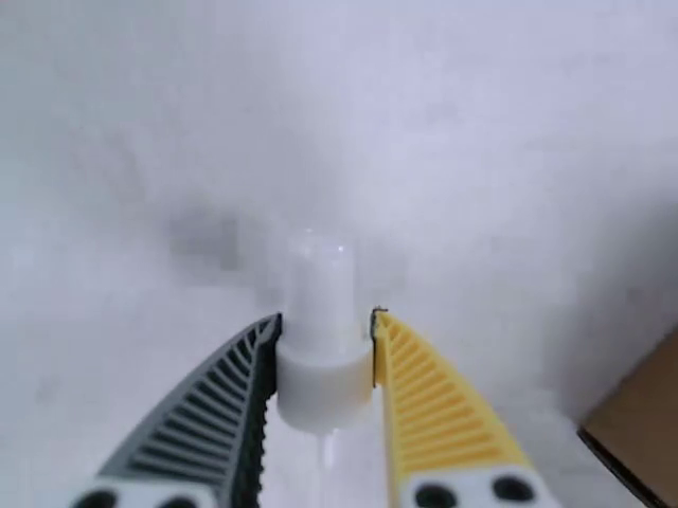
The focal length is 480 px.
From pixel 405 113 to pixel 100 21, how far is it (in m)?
0.091

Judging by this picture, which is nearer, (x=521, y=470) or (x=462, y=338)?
(x=521, y=470)

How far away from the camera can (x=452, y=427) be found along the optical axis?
0.094 m

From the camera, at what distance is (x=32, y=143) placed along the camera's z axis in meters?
0.139

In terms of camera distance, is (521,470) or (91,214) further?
(91,214)

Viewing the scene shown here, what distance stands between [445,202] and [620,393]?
4.01 inches

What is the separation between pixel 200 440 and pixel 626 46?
16.4 centimetres

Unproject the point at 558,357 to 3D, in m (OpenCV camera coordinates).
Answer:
(0.078, 0.036, 0.172)

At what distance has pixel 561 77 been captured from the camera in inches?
5.86

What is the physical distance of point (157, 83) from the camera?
0.455 feet

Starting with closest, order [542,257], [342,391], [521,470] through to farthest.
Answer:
[521,470] → [342,391] → [542,257]

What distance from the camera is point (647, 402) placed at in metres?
0.172

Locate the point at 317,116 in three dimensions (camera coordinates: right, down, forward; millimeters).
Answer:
(-7, -42, 144)

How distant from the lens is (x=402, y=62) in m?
0.143

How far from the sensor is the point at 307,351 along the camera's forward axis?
11.7cm

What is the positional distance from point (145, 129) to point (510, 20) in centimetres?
11.3

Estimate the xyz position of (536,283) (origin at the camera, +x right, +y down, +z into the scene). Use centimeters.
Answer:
(6.7, 0.9, 16.4)

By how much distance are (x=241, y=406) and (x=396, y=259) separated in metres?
0.077

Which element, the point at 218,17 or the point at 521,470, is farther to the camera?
the point at 218,17

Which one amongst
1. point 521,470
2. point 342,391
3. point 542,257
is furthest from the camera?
point 542,257

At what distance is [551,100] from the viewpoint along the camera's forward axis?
0.150m

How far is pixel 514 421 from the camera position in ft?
0.578

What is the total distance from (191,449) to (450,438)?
0.048 m
